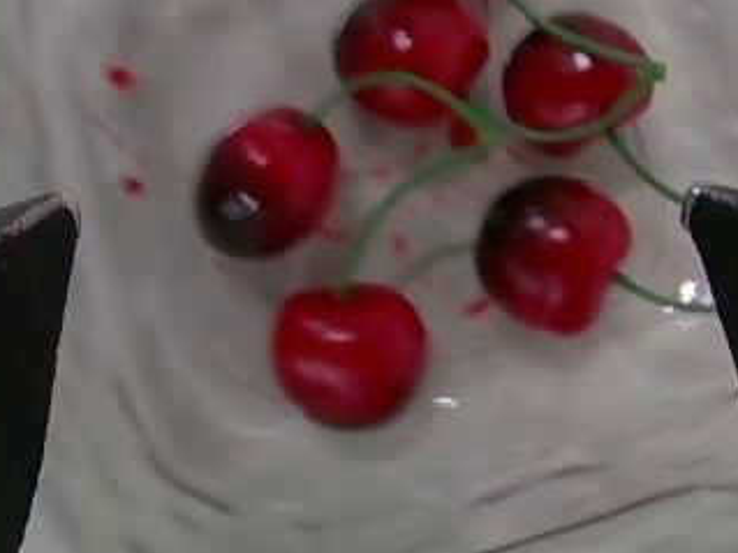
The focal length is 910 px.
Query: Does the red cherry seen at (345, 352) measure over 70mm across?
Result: Nope
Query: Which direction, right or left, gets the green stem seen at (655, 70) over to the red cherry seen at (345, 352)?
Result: left
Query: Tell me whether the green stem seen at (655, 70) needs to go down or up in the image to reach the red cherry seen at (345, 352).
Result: down
